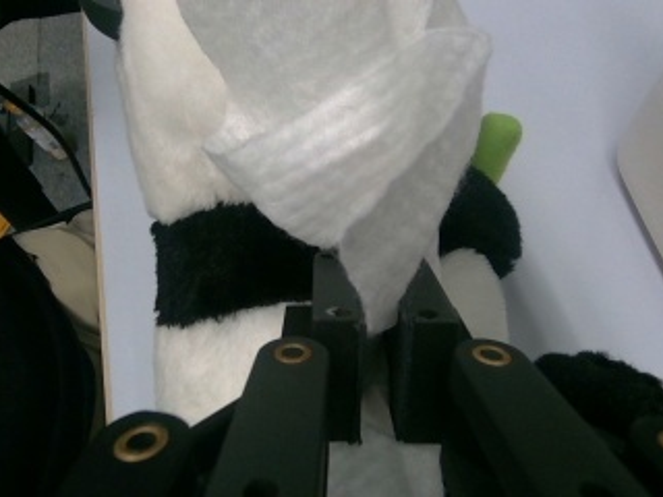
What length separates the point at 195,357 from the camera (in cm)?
11.4

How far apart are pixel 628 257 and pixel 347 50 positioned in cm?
22.7

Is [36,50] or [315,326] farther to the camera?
[36,50]

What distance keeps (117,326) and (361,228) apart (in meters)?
0.216

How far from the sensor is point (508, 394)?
0.204 feet

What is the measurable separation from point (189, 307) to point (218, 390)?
0.024 meters

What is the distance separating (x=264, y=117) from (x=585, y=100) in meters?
0.271

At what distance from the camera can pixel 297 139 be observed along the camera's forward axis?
84 millimetres

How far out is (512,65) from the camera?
30.5 cm

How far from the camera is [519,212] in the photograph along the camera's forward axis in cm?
26.0

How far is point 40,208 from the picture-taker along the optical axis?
56.7 cm

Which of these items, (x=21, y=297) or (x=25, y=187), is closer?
(x=21, y=297)

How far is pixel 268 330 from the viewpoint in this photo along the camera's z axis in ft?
0.347

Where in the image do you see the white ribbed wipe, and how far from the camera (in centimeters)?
[349, 133], 8.3 centimeters

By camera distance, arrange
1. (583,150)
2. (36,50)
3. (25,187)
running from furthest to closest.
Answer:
1. (36,50)
2. (25,187)
3. (583,150)

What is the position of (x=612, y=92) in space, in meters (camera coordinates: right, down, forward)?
(0.177, -0.099, 0.287)

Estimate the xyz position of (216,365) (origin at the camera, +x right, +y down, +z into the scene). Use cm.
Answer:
(-2.8, 2.8, 10.8)

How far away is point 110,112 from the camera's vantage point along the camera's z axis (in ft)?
1.069
